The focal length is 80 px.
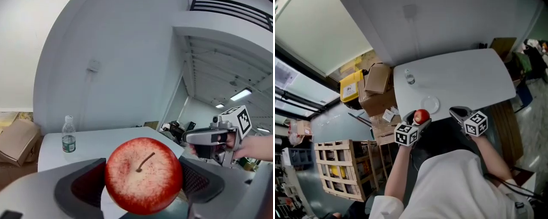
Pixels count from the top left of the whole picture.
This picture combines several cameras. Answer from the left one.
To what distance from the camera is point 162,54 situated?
3.600 feet

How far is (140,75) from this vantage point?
3.127 feet

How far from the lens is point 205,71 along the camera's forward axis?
2041 mm

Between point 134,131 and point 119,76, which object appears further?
point 134,131

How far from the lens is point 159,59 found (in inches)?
42.96

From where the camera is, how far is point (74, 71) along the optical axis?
48.3cm

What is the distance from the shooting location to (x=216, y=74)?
1.822 m

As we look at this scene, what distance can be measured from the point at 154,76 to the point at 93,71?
2.737ft

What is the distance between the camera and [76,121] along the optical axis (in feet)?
1.961

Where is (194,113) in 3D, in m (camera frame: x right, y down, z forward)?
(3.530, 0.208, 4.513)

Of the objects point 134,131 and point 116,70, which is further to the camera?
point 134,131

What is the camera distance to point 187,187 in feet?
0.168

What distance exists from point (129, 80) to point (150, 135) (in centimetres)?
62.5

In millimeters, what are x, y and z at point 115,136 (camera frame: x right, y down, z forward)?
(-177, 219, 680)

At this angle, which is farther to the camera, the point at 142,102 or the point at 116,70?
the point at 142,102

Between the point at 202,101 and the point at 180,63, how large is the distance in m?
4.020

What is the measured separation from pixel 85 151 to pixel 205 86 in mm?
4260

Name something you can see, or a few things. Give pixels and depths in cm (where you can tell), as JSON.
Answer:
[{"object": "small water bottle", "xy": [68, 136]}, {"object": "red apple", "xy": [143, 173], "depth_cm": 5.7}]
